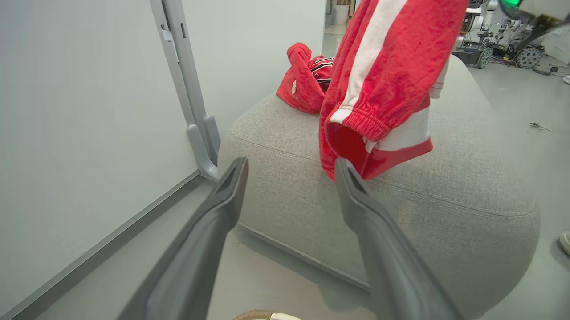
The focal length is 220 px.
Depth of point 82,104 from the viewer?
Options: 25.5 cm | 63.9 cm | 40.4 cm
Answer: 40.4 cm
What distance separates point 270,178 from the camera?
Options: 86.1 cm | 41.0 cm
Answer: 41.0 cm
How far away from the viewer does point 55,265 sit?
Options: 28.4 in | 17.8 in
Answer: 17.8 in
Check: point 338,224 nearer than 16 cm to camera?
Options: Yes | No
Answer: No
